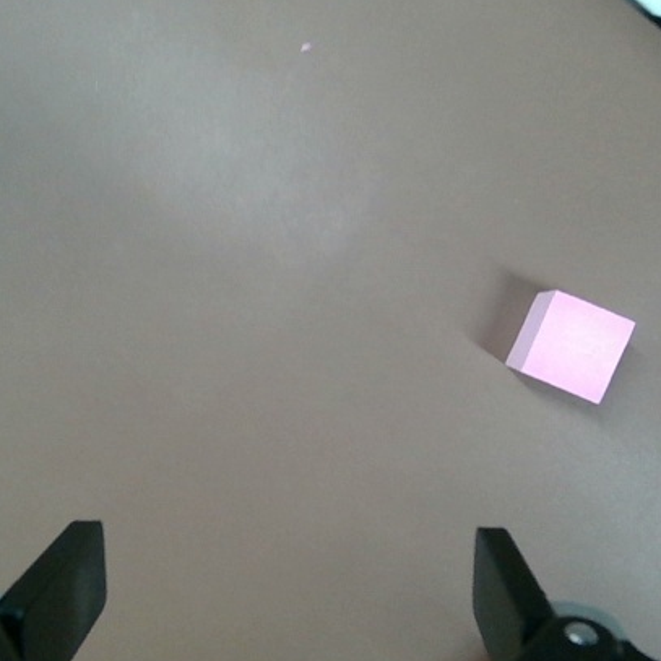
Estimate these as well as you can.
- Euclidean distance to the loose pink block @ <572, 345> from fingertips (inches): 13.0
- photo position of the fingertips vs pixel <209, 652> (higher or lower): higher
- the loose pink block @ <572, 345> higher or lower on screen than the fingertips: higher
